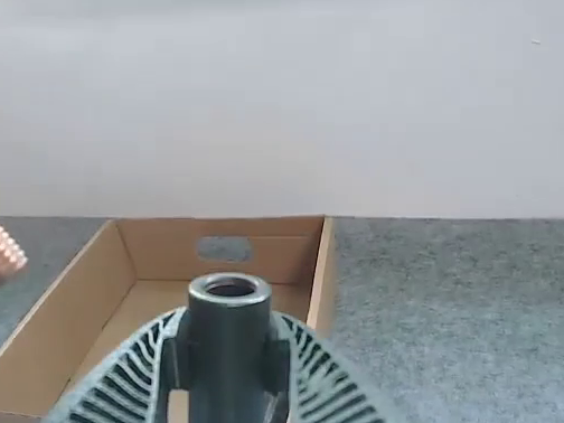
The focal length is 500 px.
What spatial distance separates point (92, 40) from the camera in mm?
469

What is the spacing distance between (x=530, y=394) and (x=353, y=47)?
0.28m

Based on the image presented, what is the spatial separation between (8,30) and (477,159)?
0.45 meters

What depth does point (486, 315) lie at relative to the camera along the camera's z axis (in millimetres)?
369

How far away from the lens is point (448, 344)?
0.35 meters

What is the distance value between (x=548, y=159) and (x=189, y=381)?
1.333 ft

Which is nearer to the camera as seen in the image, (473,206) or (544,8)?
(544,8)

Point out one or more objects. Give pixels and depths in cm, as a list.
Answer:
- sleeve [226,355]: 10.9 cm
- box [124,265]: 44.7 cm

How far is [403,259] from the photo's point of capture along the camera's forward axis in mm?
444

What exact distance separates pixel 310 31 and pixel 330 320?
0.759 ft

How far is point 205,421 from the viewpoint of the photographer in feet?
0.38

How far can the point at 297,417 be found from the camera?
0.09 meters

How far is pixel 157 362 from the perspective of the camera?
103 mm

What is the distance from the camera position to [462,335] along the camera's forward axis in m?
0.36

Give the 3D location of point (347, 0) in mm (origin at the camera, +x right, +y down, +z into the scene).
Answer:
(50, -162, 396)

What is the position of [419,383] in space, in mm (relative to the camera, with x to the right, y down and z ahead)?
(90, 113, 327)

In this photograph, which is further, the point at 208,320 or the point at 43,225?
the point at 43,225

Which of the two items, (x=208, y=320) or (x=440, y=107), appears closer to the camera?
(x=208, y=320)
